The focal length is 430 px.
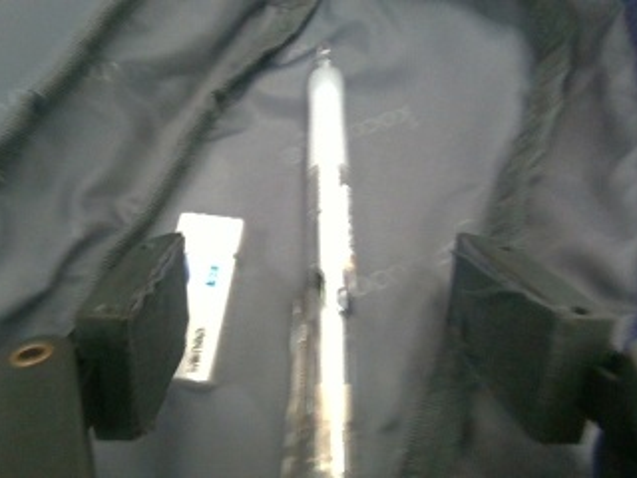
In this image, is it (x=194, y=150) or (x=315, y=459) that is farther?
(x=194, y=150)

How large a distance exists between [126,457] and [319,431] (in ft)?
0.15

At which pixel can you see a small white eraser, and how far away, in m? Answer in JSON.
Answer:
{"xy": [210, 293], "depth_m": 0.107}

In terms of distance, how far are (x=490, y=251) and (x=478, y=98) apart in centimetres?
6.4

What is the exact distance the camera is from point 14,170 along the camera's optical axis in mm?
109

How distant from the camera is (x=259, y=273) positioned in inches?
4.61

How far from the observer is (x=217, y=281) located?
10.9 centimetres

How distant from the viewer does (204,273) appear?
109 millimetres

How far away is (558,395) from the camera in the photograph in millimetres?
70

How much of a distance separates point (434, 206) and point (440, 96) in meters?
0.04

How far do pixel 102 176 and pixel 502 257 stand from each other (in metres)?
0.11

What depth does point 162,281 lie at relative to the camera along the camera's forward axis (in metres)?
0.07

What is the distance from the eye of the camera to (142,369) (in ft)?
0.22

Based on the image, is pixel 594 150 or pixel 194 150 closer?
pixel 594 150

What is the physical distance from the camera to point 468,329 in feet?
0.30

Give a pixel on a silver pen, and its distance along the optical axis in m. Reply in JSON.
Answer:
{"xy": [329, 210], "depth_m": 0.120}

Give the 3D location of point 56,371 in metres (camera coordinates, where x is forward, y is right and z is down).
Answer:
(0.058, -0.037, 0.019)

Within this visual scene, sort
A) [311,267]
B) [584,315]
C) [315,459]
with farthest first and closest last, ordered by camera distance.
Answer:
[311,267] > [315,459] > [584,315]

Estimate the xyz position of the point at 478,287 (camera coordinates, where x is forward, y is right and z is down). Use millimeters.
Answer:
(85, 30, 9)
